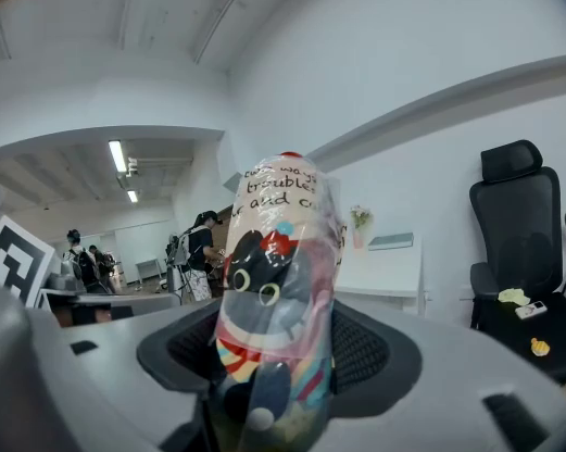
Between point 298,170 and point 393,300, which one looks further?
point 393,300

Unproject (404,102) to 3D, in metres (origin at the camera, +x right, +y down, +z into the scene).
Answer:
(0.630, -0.616, 0.602)

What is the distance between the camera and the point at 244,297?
2.73 inches

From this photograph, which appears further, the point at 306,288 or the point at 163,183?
the point at 163,183

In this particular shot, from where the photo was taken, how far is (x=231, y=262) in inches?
3.04

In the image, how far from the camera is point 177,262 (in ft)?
5.014

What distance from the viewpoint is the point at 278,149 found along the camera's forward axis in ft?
4.250

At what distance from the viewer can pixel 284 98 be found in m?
1.116

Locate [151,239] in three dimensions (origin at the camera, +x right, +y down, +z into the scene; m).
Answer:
(-4.623, 0.519, 4.771)

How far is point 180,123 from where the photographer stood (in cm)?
123.2

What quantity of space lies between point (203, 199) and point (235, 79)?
7.262 ft

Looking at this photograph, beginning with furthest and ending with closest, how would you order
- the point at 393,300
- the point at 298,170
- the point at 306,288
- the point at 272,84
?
1. the point at 272,84
2. the point at 393,300
3. the point at 298,170
4. the point at 306,288

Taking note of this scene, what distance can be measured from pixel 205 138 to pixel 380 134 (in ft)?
5.580

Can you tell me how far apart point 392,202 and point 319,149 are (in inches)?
23.58

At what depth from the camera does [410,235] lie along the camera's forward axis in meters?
0.838

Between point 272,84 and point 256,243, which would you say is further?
point 272,84

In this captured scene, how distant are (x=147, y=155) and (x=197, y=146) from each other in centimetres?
125.5

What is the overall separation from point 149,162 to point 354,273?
411.4 centimetres

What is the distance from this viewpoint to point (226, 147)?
157.9 cm

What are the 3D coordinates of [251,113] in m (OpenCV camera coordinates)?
(-0.308, -1.138, 1.429)

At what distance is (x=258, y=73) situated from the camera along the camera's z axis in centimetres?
122.9

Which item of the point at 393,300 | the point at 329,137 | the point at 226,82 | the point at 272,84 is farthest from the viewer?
the point at 226,82

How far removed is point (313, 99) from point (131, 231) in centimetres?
648.9
